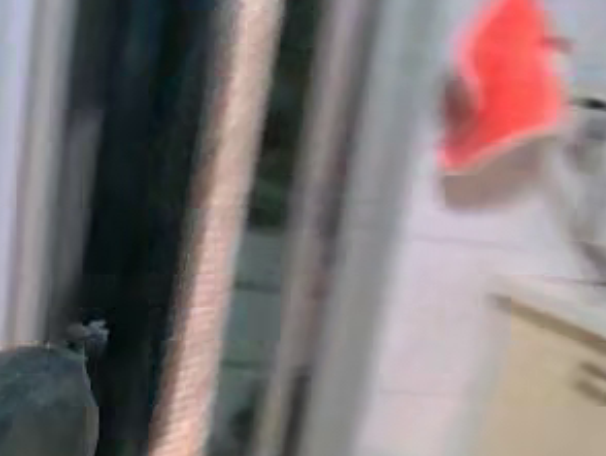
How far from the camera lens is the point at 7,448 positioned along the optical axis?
71 millimetres

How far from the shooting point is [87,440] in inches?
3.75

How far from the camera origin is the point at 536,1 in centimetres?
106.2

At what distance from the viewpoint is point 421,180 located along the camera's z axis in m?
1.063

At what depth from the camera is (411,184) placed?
106.1cm

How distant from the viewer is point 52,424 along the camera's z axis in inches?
3.22

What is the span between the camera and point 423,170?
3.481 feet
